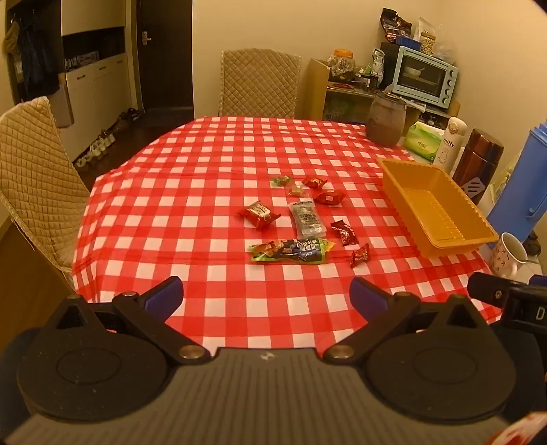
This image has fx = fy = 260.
**Guess how far pixel x=302, y=176 is from the lens. Use m. No need to be exact. Answer in a sentence.**
Pixel x=302, y=176 has a depth from the camera of 0.56m.

**Guess how far the red-checked tablecloth at x=204, y=170 is from the lens. Use m. No need to be exact. Answer in a sentence.**
The red-checked tablecloth at x=204, y=170 has a depth from the camera of 0.55m.

**Guess how far pixel x=166, y=223 is from the lens. Use m. No need to be exact. Answer in a sentence.**
Pixel x=166, y=223 has a depth from the camera of 0.43m.

